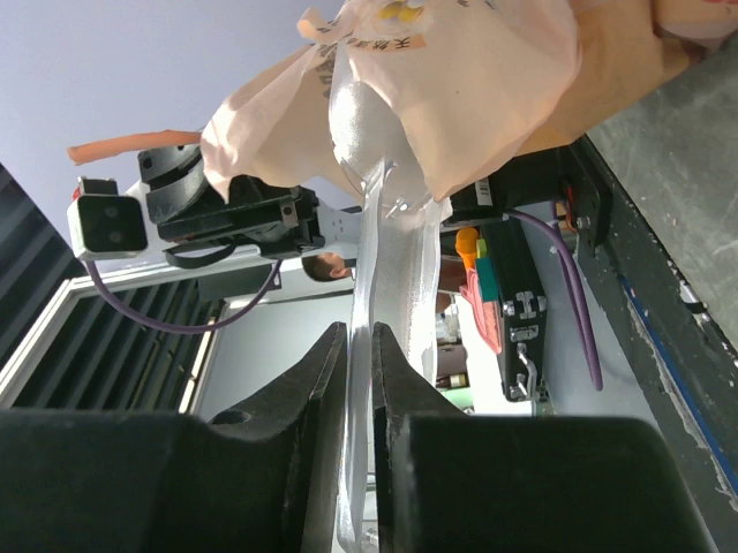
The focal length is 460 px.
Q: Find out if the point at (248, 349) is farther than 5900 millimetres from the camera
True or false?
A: false
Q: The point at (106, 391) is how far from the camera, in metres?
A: The depth is 2.572 metres.
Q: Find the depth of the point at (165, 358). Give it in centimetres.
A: Maybe 314.1 centimetres.
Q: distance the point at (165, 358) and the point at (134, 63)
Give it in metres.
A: My estimate is 2.873 metres.
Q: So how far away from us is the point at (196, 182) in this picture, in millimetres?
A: 291 millimetres, roughly.
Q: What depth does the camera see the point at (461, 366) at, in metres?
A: Maybe 2.720 metres.
